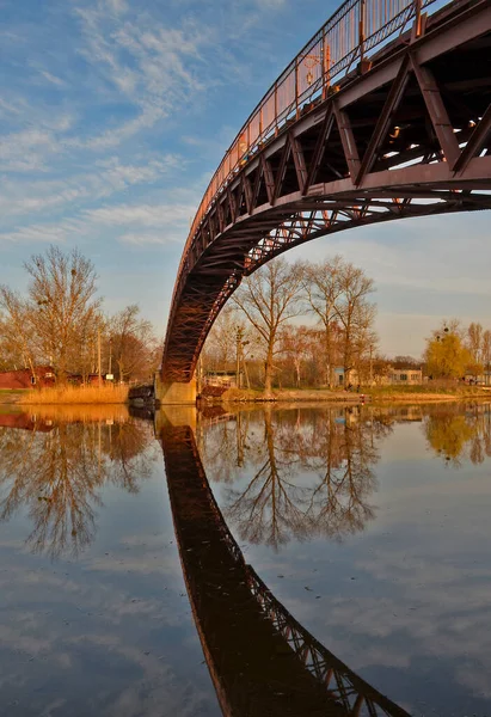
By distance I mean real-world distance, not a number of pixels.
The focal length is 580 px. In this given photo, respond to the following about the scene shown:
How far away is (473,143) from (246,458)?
11581mm

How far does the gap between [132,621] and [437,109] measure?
21.7ft

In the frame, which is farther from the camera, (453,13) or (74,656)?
(453,13)

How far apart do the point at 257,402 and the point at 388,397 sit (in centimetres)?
1260

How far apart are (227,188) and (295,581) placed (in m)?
13.3

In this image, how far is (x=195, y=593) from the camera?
6.33 metres

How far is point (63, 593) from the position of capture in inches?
251

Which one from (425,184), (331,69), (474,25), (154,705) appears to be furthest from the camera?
(331,69)

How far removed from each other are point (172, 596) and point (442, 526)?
15.0 ft

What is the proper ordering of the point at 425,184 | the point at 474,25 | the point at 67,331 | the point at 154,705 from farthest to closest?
the point at 67,331
the point at 425,184
the point at 474,25
the point at 154,705

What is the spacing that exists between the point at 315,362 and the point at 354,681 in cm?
6873

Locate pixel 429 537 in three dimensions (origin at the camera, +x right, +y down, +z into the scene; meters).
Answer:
(2.61, 2.54, 8.25)

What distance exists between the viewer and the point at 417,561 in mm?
7160

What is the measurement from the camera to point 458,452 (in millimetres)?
16938

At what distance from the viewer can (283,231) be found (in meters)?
20.4

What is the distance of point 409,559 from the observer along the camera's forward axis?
7.22 metres

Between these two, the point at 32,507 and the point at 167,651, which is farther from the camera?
the point at 32,507

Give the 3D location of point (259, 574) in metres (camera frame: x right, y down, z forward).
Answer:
(0.17, 2.53, 6.81)

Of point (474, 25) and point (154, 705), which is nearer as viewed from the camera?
point (154, 705)

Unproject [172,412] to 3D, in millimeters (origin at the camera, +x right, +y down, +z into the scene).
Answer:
(-4789, 3572, 38188)

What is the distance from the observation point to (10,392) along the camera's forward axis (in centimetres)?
5219

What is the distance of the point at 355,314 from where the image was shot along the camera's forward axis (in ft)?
178

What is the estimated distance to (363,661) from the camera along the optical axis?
4.67 metres
